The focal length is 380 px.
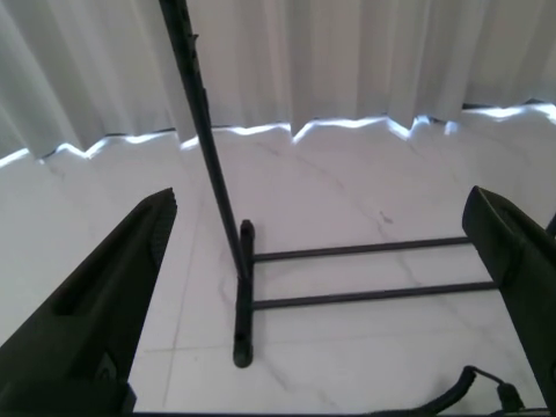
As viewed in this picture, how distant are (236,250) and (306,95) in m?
0.782

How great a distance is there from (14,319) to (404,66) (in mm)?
1364

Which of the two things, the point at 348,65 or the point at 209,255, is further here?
the point at 348,65

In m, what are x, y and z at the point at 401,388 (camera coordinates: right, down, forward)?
(0.249, 0.363, 0.740)

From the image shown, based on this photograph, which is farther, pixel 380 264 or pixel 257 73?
pixel 257 73

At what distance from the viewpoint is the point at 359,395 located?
0.740 metres

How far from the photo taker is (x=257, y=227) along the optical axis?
3.604 feet

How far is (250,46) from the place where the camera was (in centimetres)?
124.9

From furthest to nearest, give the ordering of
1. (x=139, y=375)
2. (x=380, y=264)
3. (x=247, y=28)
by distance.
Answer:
(x=247, y=28)
(x=380, y=264)
(x=139, y=375)

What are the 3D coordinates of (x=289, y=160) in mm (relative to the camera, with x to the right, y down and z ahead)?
(42, -169, 1316)

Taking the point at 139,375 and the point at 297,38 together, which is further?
the point at 297,38

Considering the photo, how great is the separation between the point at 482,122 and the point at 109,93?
1.384 m

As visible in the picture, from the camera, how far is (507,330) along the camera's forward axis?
80.2 centimetres

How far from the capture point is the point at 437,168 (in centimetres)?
122.0

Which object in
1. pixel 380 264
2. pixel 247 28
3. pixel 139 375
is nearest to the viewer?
pixel 139 375

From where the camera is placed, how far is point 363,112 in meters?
1.416

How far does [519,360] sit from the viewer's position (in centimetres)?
75.5

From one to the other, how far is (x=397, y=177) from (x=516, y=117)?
23.95 inches

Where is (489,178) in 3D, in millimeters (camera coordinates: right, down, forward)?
(669, -93, 1154)

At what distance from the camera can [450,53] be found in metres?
1.231

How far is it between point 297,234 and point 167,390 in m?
0.505

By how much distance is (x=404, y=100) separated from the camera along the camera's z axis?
1319 mm

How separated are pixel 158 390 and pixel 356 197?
2.434 feet
